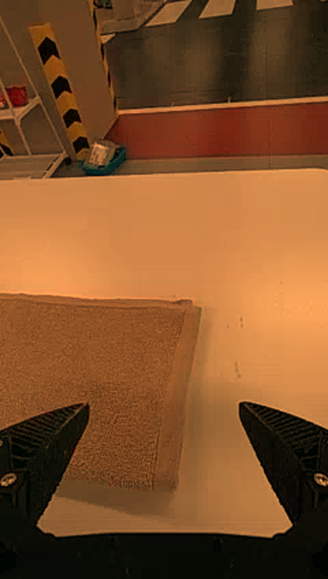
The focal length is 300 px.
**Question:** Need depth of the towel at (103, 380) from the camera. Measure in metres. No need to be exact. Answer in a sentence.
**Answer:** The camera sees the towel at (103, 380) at a depth of 0.3 m.

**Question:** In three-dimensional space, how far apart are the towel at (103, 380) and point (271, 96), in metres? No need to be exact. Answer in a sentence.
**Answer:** The towel at (103, 380) and point (271, 96) sit about 3.0 m from each other.

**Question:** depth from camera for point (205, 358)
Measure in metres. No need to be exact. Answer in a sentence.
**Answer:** Seen from the camera, point (205, 358) lies at a depth of 0.3 m.

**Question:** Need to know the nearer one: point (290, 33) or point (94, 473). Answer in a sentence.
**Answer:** Of point (290, 33) and point (94, 473), the one in front from the camera's view is point (94, 473).

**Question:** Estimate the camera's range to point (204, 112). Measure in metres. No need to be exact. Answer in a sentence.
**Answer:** From the lens, point (204, 112) is about 2.6 m away.

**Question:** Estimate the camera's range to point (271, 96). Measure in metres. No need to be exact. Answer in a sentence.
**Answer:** From the lens, point (271, 96) is about 2.6 m away.

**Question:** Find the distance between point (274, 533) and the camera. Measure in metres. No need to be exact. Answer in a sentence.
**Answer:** Point (274, 533) is at a depth of 0.2 m.

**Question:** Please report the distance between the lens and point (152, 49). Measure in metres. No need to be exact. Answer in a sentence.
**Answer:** The z-distance from the camera to point (152, 49) is 4.2 m.

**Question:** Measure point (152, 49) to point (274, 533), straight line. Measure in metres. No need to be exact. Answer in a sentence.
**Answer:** The Euclidean distance from point (152, 49) to point (274, 533) measures 5.3 m.

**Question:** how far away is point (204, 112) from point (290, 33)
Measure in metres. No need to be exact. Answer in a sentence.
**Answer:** The straight-line distance between point (290, 33) and point (204, 112) is 2.3 m.

